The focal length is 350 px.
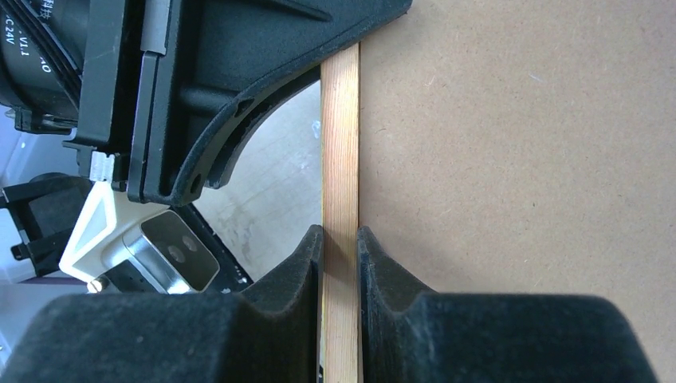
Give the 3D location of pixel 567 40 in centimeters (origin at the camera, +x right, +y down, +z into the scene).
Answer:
(9.8, -6.9, 15.1)

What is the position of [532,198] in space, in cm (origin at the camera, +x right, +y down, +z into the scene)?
(9.4, 0.0, 17.3)

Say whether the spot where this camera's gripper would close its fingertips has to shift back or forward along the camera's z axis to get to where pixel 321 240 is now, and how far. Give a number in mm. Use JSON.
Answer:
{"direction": "back", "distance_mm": 25}

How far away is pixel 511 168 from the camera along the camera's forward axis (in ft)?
0.545

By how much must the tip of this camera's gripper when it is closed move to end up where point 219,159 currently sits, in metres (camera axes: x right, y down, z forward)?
(-0.057, -0.033, 0.012)

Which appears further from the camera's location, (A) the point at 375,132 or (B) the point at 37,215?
(B) the point at 37,215

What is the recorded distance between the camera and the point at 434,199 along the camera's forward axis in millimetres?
165

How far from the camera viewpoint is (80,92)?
0.108 meters

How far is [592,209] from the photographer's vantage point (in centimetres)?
17.8

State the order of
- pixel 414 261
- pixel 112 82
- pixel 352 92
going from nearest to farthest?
pixel 112 82
pixel 352 92
pixel 414 261

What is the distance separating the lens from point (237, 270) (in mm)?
395

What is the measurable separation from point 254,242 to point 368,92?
279mm

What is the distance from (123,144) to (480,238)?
0.522ft

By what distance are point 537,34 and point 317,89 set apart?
0.221 meters

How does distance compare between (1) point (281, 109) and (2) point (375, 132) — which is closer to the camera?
(2) point (375, 132)

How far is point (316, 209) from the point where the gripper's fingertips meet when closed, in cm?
20.1

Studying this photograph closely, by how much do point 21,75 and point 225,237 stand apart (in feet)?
0.975

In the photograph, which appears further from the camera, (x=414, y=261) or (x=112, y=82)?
(x=414, y=261)

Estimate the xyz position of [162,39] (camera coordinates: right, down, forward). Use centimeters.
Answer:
(-5.8, -5.0, 10.8)

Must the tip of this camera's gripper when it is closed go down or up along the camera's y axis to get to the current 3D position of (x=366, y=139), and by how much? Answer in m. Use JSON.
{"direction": "up", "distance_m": 0.041}

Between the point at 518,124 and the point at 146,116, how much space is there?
0.152m

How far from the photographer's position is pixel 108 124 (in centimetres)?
10.8

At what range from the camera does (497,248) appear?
177mm

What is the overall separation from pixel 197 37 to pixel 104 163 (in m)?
0.052

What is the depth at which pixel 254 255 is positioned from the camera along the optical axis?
0.386m

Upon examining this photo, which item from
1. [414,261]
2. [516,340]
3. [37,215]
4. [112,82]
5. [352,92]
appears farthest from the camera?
[37,215]

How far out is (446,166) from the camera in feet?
0.527
